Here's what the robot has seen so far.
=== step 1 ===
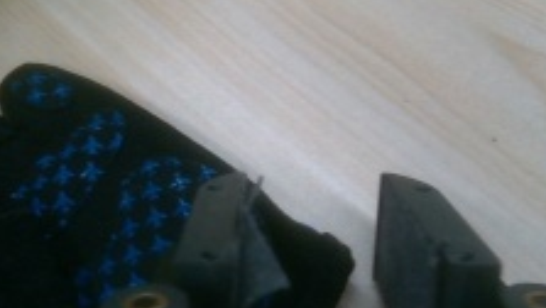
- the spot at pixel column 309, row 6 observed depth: 5.8 in
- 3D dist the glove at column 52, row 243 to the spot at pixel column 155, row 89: 2.3 in
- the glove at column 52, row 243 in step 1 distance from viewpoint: 3.9 in
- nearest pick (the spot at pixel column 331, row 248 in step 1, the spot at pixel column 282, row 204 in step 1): the spot at pixel column 331, row 248 in step 1
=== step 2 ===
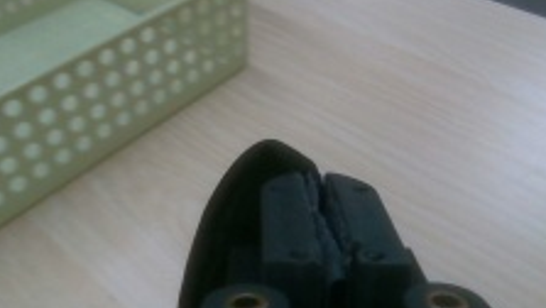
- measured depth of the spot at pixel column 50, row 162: 12.1 in
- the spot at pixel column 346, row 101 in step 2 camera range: 15.1 in
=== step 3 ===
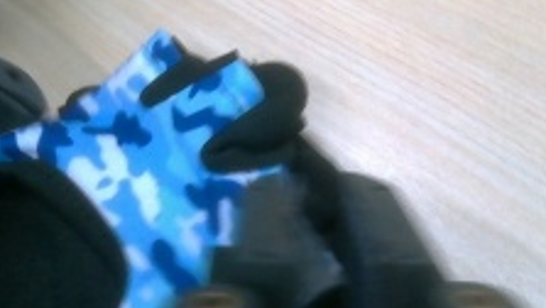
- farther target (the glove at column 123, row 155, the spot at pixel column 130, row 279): the glove at column 123, row 155
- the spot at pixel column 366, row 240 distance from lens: 3.1 in
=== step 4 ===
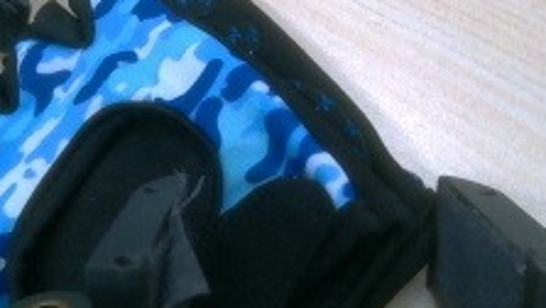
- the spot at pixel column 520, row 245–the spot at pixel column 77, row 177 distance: 3.2 in
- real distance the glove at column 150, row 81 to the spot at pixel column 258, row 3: 1.7 in
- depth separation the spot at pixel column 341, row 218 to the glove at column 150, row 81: 0.8 in
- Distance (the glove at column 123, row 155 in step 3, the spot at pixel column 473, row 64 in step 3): 3.6 in
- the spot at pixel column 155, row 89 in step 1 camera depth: 5.6 in
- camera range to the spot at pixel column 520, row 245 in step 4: 2.7 in
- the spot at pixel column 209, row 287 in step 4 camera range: 3.7 in
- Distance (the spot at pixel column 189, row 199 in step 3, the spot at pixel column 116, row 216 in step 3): 0.6 in
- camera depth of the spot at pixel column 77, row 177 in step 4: 4.1 in
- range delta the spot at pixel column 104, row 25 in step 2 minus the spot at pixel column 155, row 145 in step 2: 4.4 in
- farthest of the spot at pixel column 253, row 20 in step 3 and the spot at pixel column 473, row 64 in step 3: the spot at pixel column 253, row 20 in step 3
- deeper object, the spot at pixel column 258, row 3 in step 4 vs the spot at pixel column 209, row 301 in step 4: the spot at pixel column 258, row 3 in step 4
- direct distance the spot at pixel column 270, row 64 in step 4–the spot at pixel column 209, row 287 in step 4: 2.2 in
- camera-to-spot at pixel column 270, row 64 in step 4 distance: 4.9 in
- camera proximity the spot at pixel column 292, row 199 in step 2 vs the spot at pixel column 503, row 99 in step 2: the spot at pixel column 292, row 199 in step 2
